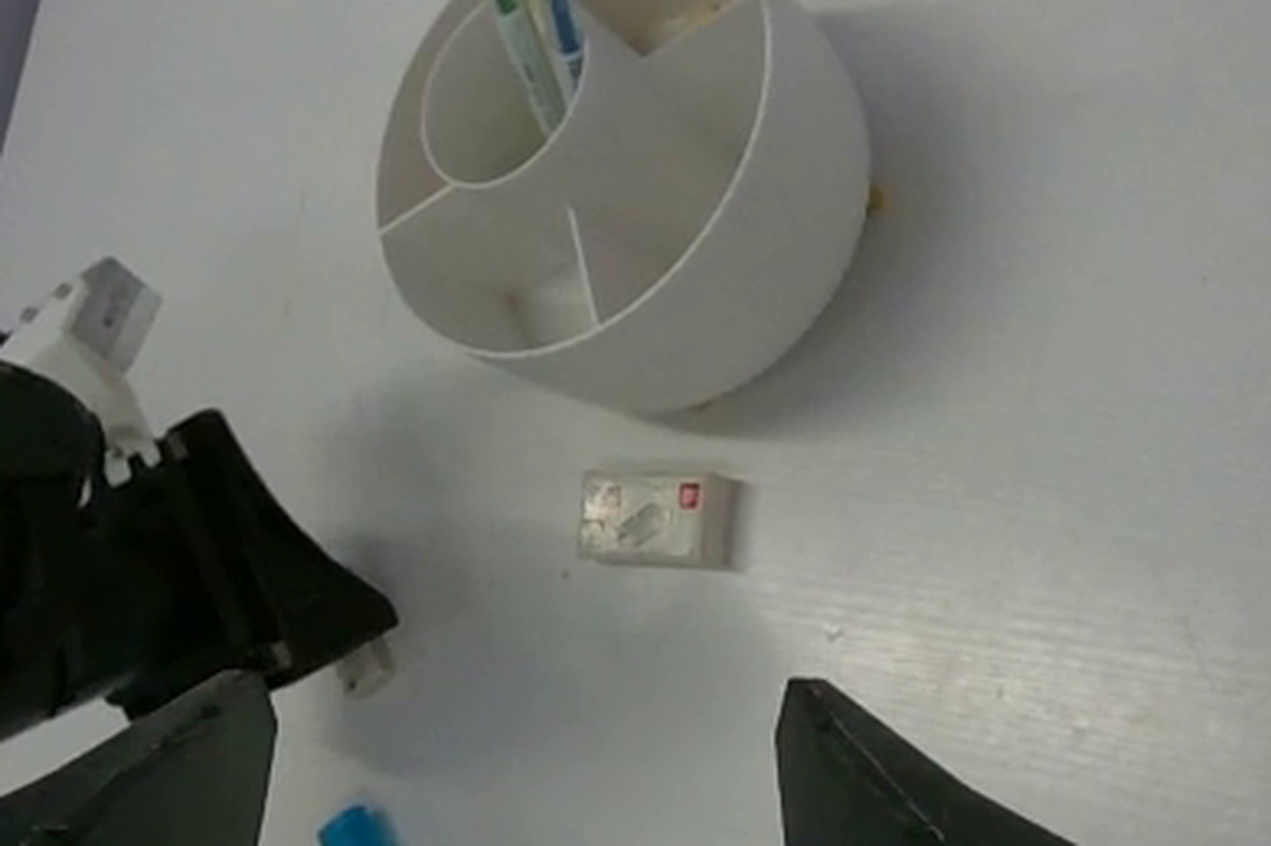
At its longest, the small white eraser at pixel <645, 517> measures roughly 5.3 centimetres.
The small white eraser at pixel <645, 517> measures 3.0 centimetres across.
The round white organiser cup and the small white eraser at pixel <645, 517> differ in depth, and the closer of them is the round white organiser cup.
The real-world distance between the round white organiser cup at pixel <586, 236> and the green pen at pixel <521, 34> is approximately 6.2 centimetres.
